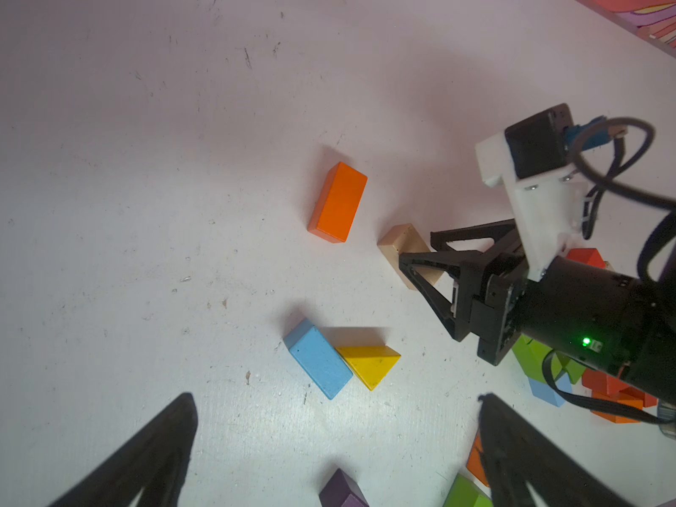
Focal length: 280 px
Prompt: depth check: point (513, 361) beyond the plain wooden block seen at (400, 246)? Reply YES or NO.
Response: YES

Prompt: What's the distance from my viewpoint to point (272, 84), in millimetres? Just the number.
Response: 249

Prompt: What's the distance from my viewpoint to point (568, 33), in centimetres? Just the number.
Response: 39

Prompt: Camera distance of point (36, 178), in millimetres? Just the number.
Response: 192

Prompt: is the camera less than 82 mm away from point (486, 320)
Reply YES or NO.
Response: NO

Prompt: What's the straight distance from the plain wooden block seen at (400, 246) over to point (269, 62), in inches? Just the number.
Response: 8

